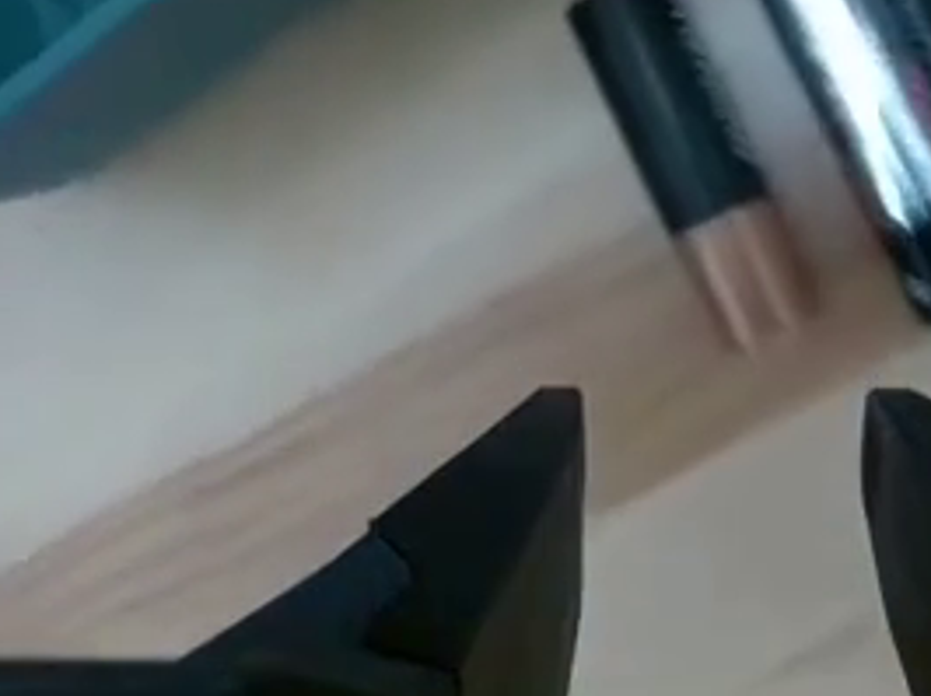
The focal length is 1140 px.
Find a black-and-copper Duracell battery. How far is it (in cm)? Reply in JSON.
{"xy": [673, 117], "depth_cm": 13.5}
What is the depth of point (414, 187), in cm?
15.4
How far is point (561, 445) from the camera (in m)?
0.092
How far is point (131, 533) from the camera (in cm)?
16.7
